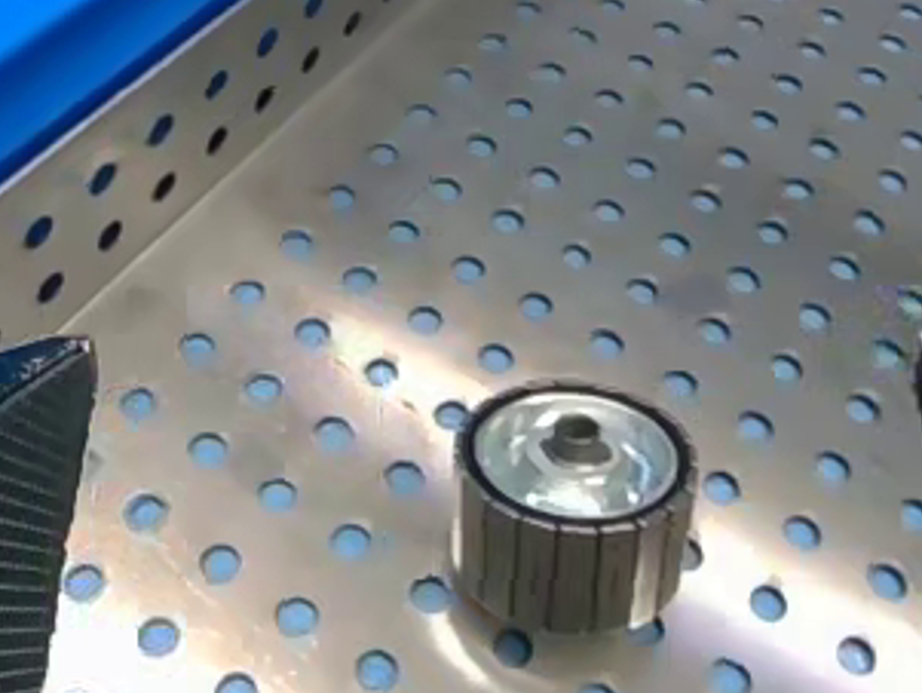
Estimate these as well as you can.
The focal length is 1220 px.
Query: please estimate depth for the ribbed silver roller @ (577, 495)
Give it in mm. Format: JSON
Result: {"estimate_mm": 183}
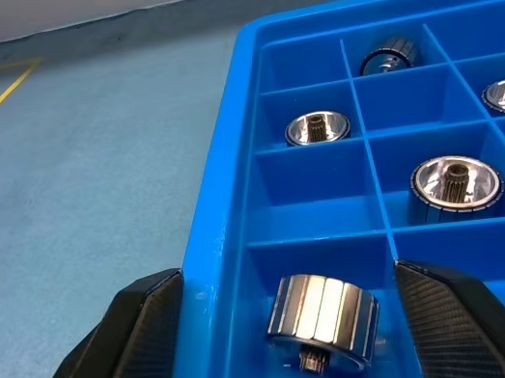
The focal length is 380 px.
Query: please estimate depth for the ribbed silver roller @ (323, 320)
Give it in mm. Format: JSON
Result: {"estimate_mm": 113}
